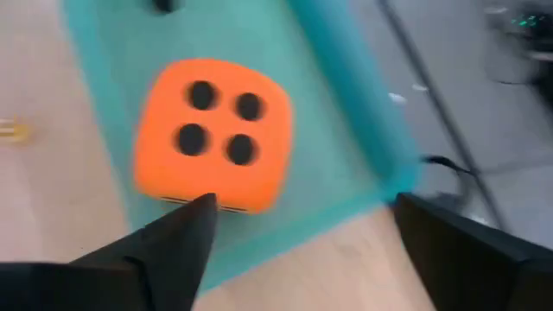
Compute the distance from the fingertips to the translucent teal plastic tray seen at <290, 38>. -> 22 centimetres
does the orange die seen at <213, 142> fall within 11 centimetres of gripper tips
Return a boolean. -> True
